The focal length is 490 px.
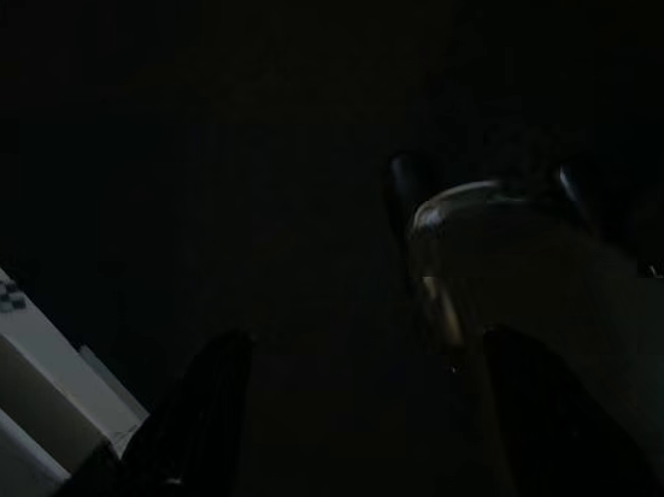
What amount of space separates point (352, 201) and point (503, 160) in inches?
7.66

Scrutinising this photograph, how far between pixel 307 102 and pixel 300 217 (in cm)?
14.1

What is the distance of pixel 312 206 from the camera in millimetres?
628

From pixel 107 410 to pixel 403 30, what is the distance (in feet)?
2.094

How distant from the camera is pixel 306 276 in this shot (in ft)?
2.129

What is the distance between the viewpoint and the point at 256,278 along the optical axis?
25.76 inches

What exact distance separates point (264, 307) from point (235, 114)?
25.1 cm

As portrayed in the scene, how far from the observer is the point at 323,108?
60.5 centimetres

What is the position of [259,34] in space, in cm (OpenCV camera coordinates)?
(-8.7, -25.7, 59.5)

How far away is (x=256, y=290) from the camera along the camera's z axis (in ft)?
2.154

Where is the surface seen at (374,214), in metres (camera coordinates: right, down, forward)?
(0.054, -0.043, 0.638)

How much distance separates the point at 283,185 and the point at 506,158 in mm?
281

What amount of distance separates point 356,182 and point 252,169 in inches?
5.24

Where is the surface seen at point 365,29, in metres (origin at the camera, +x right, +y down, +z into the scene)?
(0.040, -0.262, 0.592)

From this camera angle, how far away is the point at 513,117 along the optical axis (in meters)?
0.607

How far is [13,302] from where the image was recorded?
665mm

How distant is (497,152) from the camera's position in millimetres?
615

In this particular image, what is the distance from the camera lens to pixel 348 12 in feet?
1.930
